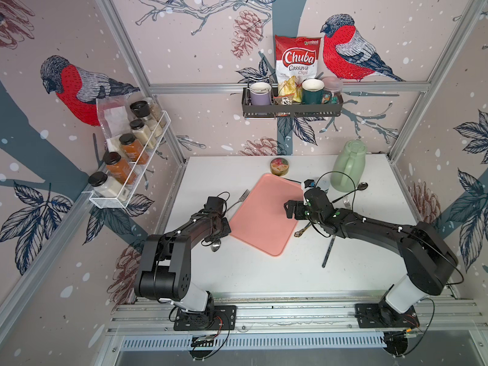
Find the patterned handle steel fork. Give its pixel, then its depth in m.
(326, 256), 0.874 m
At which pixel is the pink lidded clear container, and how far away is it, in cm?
(335, 87), 85.1 cm
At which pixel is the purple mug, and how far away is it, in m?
(260, 93), 0.821 m
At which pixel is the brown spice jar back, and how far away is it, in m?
(155, 110), 0.863 m
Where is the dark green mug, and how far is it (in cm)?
(313, 91), 80.9 cm
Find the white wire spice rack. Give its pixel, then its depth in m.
(167, 118), 0.935 m
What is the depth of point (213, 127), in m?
1.14
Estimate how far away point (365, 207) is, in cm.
104.6
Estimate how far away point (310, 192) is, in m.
0.74
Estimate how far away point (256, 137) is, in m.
1.20
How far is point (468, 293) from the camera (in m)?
0.82
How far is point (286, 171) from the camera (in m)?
1.15
